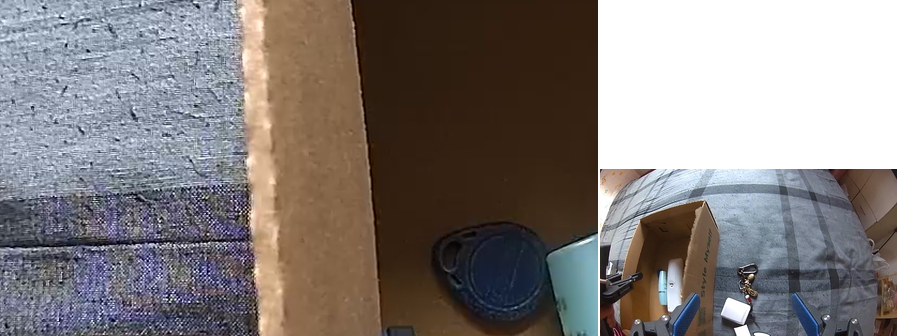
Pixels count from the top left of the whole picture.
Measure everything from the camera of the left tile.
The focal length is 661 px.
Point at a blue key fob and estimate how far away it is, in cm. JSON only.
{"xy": [493, 273], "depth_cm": 17.4}
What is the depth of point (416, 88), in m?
0.19
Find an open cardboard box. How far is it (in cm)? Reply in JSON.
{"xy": [305, 102], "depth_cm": 9.0}
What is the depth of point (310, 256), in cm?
8.2
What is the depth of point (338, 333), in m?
0.09
